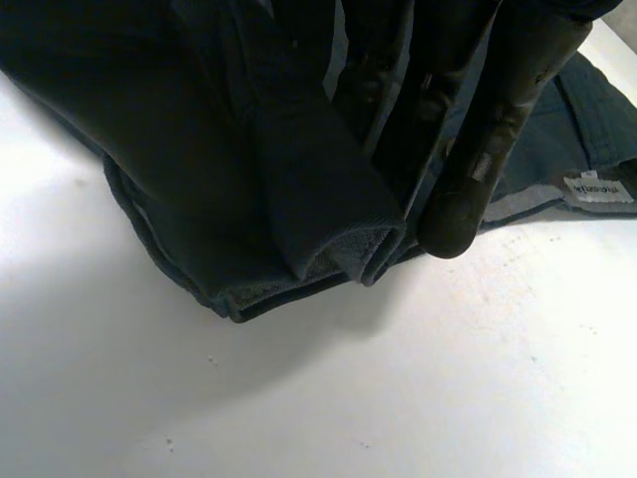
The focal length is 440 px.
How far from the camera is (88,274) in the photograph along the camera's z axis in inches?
4.59

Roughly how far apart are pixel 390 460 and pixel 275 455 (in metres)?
0.035

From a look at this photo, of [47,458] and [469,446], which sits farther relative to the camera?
[469,446]

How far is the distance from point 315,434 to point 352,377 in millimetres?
20

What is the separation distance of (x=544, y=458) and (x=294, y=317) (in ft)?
0.325

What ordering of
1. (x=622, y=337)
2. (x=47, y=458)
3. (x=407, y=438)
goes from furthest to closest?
(x=622, y=337), (x=407, y=438), (x=47, y=458)

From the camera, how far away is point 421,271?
0.541 ft

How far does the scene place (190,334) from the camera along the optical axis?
4.69 inches

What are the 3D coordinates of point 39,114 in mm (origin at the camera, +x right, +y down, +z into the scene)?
(-88, -39, 135)

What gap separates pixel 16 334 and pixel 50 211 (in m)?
0.036

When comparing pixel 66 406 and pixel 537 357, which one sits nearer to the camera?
pixel 66 406

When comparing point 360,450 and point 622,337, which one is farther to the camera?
point 622,337

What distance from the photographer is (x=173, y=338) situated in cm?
11.7

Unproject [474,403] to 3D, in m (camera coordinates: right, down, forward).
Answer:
(0.052, 0.055, 0.146)

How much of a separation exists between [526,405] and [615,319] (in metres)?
0.083

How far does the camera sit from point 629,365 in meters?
0.190

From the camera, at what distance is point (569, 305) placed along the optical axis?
0.635 ft

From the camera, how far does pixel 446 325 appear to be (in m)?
0.157

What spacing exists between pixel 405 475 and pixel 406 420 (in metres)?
0.015

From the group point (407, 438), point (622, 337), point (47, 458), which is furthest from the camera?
point (622, 337)

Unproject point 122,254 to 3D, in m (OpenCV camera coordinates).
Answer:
(-0.056, 0.004, 0.123)

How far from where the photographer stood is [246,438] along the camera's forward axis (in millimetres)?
112

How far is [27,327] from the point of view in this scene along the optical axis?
0.105 metres
